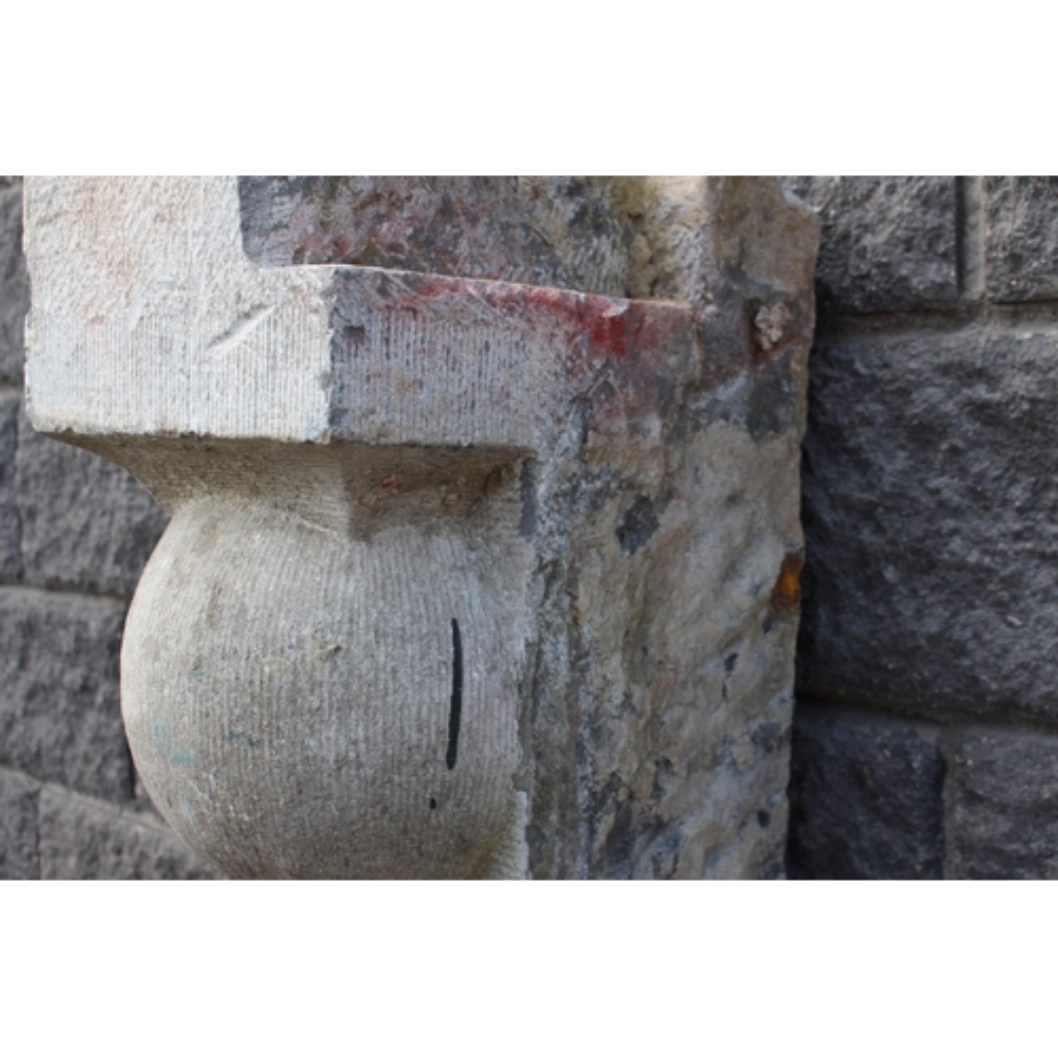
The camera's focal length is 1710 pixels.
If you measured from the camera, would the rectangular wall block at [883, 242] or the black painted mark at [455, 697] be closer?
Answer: It looks like the black painted mark is nearer.
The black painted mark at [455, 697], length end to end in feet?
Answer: I make the black painted mark at [455, 697] about 0.4ft.
